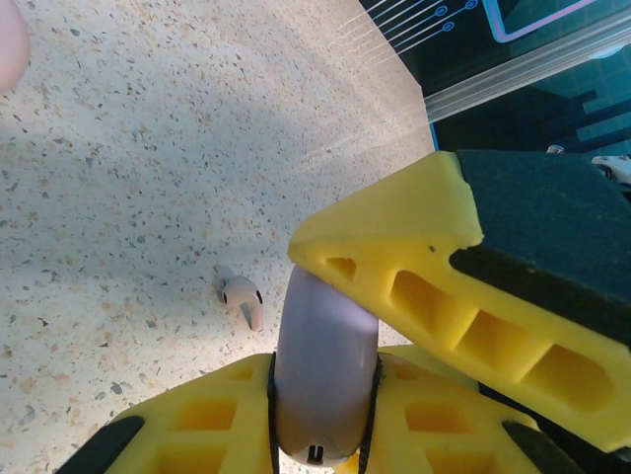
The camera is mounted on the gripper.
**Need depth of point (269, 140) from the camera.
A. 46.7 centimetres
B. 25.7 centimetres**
B.

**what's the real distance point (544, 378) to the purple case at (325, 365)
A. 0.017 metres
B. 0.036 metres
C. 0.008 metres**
B.

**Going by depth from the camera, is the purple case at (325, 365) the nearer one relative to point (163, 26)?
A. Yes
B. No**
A.

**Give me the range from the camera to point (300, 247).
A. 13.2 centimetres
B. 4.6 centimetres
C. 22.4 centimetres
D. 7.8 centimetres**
D.

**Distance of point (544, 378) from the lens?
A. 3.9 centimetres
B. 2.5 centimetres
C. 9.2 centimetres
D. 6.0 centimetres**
D.

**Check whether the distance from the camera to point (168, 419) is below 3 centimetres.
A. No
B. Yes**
A.

